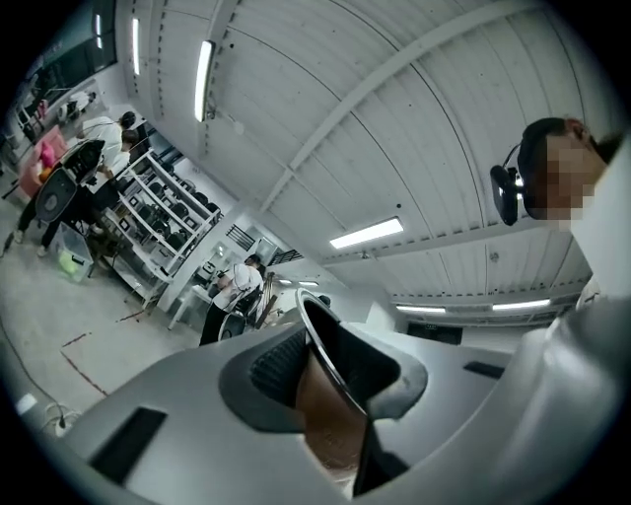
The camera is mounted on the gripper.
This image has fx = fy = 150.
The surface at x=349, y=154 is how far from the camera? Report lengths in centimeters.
About 153cm.
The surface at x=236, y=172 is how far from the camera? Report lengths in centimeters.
About 257cm.
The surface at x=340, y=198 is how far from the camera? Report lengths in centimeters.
About 213cm.
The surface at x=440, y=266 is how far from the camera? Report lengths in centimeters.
About 220cm.
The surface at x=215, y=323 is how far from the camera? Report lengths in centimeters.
About 135cm.
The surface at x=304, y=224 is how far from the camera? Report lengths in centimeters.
About 306cm.
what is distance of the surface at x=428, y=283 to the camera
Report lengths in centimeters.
272cm.
